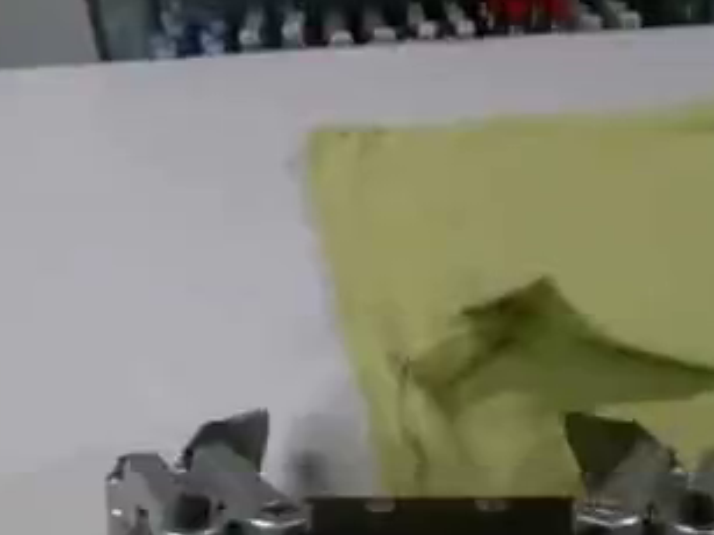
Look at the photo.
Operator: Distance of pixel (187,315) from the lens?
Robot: About 31.2cm
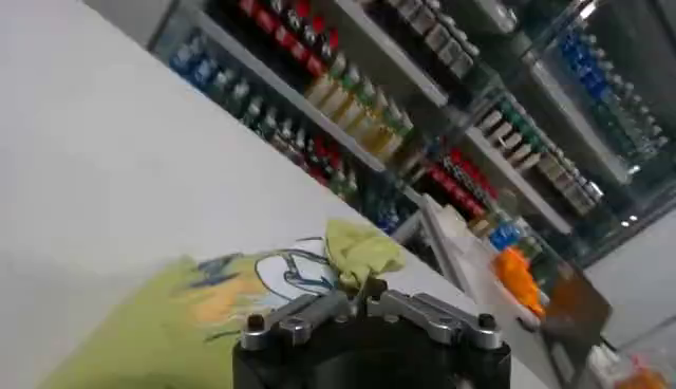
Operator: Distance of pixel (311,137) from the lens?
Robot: About 149.0cm
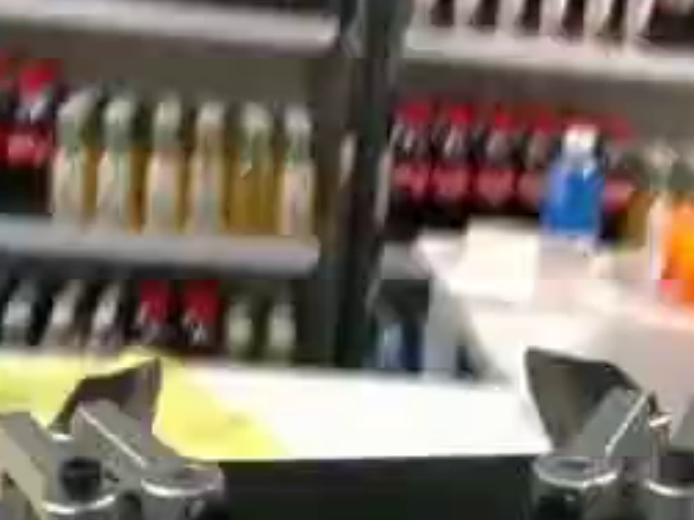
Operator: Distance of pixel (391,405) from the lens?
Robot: About 58.1cm
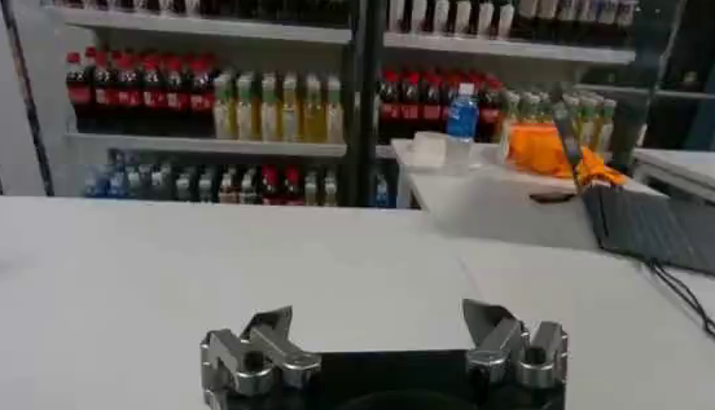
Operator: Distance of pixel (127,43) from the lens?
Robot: About 159.5cm
